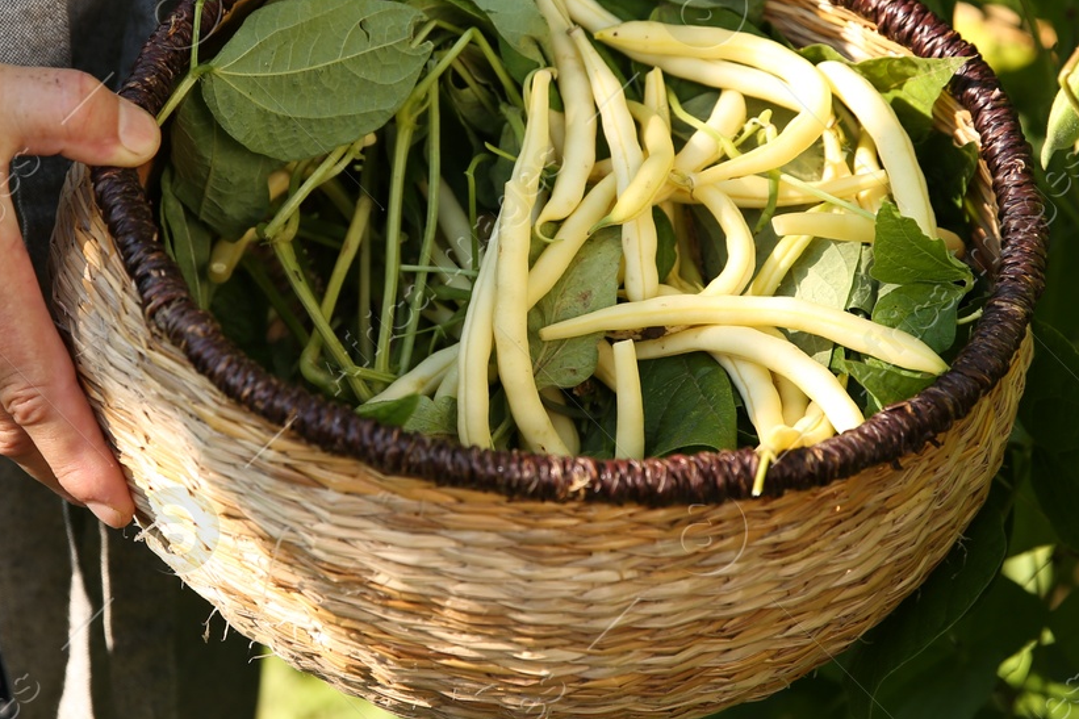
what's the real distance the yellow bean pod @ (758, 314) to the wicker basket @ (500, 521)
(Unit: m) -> around 0.146 m
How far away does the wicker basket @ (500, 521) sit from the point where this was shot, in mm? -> around 672 mm
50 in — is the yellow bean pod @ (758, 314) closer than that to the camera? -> yes
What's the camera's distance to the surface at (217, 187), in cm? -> around 78.5 cm
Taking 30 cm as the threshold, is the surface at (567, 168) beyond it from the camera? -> yes
